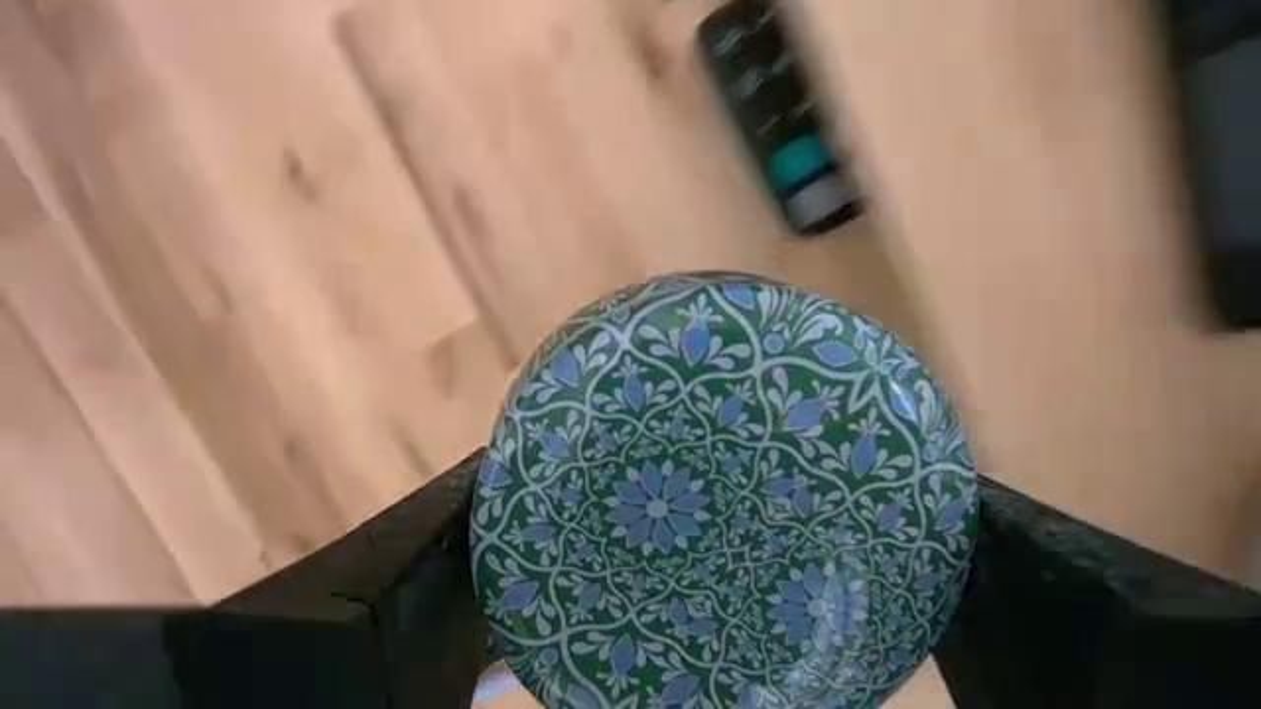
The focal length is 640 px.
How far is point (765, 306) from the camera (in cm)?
8.0
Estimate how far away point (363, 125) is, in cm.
32.6
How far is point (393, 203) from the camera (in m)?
0.33
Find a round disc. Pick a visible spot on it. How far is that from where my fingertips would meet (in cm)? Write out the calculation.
Where the fingertips would meet: pixel (695, 465), depth ≈ 10.9 cm
Round disc: pixel (728, 495), depth ≈ 8.2 cm
Ahead = object depth − fingertip depth = 8.2 − 10.9 = -2.7 cm
Right of the fingertips ≈ 0.2 cm
Down from the fingertips ≈ -0.1 cm
Straight-line distance = √(ahead² + right² + down²) = √((-2.7)² + 0.2² + (-0.1)²) = 2.7 cm
